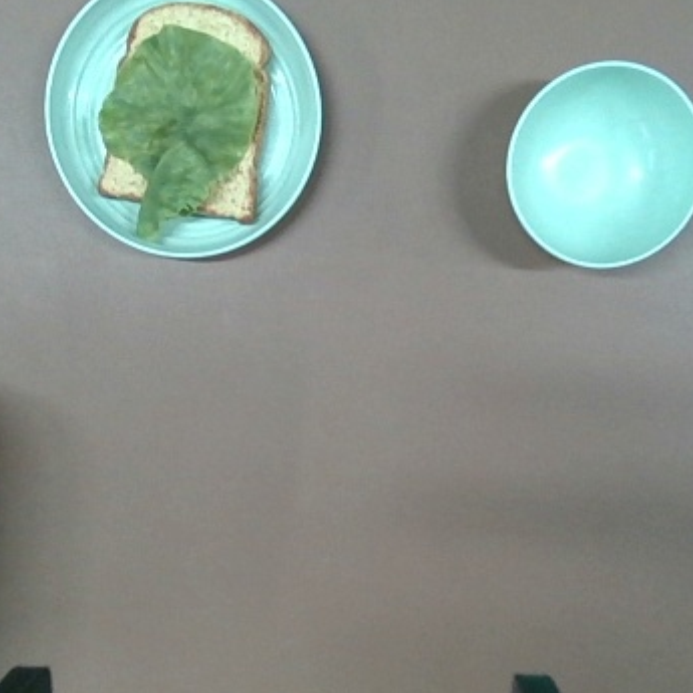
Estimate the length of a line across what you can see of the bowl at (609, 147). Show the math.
Actual size ≈ 13.6 cm
Edge pixels: (607, 61), (607, 268)
Size in pixels = 268 − 61 = 207 px
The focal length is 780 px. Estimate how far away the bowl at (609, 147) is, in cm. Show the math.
Distance from the camera = focal length × actual size ÷ size in pixels = 780 × 13.6 ÷ 207 = 51.2 cm
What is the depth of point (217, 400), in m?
0.615
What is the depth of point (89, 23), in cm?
54.9
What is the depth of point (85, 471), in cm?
63.0
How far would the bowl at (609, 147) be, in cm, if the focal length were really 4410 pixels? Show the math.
Distance from the camera = focal length × actual size ÷ size in pixels = 4410 × 13.6 ÷ 207 = 289.7 cm
